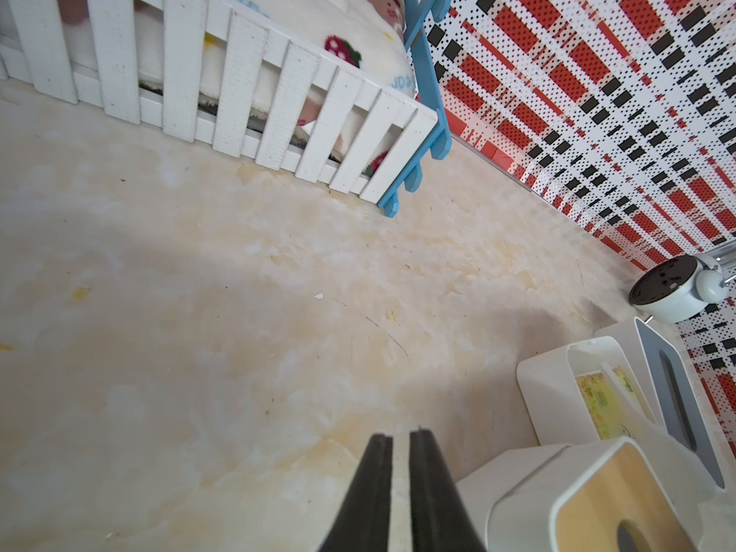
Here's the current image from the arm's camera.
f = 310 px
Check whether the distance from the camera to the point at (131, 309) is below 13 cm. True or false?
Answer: False
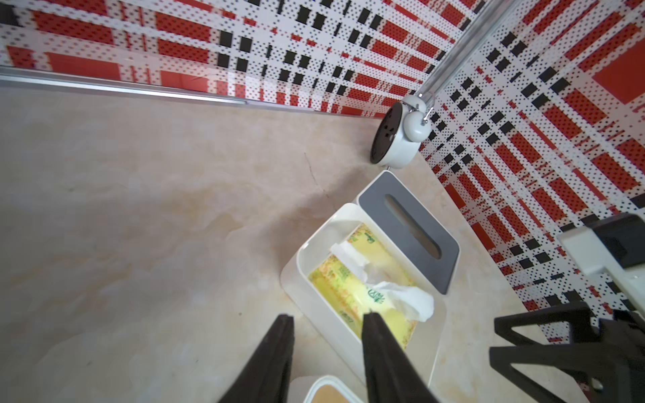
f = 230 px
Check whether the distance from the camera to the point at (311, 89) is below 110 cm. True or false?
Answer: True
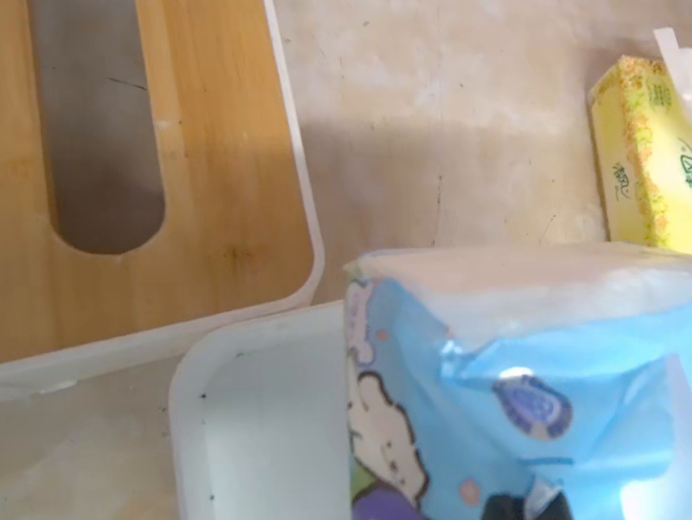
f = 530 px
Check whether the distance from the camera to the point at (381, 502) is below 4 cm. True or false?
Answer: False
